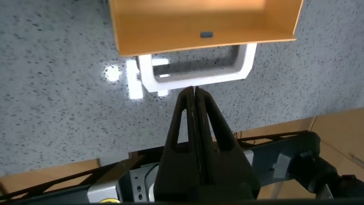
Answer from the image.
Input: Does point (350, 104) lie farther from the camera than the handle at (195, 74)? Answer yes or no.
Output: yes
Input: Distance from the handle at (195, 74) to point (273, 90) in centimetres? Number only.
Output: 17.0
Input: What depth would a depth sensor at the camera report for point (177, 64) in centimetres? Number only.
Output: 24.7
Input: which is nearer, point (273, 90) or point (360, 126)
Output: point (273, 90)
